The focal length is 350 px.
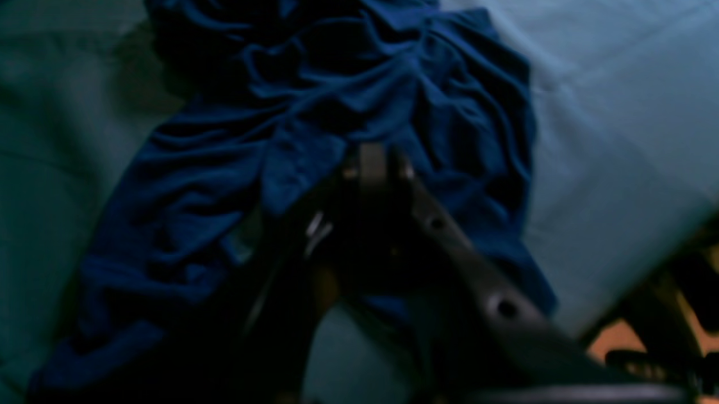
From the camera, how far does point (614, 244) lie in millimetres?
264

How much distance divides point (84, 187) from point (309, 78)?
19.5cm

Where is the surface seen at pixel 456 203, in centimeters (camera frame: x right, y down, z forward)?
(7.1, 0.1, 25.1)

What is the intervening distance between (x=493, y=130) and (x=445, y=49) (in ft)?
0.303

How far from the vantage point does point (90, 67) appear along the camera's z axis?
332 mm

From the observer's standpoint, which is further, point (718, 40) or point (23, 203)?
point (718, 40)

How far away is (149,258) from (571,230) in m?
0.314

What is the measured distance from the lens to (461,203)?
0.252 metres

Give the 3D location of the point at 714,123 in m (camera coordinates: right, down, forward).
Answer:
(0.350, -0.077, 0.323)

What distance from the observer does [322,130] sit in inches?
11.42

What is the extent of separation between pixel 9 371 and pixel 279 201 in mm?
192

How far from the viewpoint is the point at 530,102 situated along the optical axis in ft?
1.003

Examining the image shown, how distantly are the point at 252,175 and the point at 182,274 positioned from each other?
0.085 m

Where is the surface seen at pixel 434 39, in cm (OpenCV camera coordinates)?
(7.3, -15.7, 33.3)

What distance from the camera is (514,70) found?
328mm

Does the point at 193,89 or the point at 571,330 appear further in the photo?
the point at 193,89

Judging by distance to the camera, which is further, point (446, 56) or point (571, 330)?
point (446, 56)

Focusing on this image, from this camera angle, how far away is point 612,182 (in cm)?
28.9

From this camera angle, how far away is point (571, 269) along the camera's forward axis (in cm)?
25.4

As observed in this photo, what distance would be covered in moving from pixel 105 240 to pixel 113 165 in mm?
70

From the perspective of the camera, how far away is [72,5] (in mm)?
370
